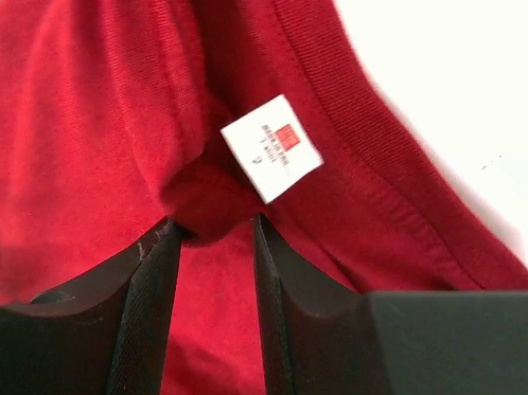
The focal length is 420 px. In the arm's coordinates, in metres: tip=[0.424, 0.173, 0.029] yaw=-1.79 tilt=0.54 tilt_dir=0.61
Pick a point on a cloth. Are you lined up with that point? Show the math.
Cloth: pixel (66, 133)
Spot straight below the gripper: (215, 221)
Gap right in the picture ≈ -0.064 m
Gap up in the picture ≈ 0.023 m
Picture right, in the arm's axes = (cos(yaw), sin(yaw)) = (cos(-1.79), sin(-1.79)) = (-0.217, -0.976)
Picture up, in the arm's axes = (-sin(yaw), cos(yaw)) = (0.976, -0.217)
Move = gap right * picture right + gap up * picture up = -0.064 * (-0.217, -0.976) + 0.023 * (0.976, -0.217) = (0.036, 0.057) m
Goal = tip + move = (0.424, 0.173) + (0.036, 0.057) = (0.460, 0.230) m
Length of the move = sqrt(0.036^2 + 0.057^2) = 0.067 m
Lined up (within 0.02 m)? 0.067 >= 0.02, so no
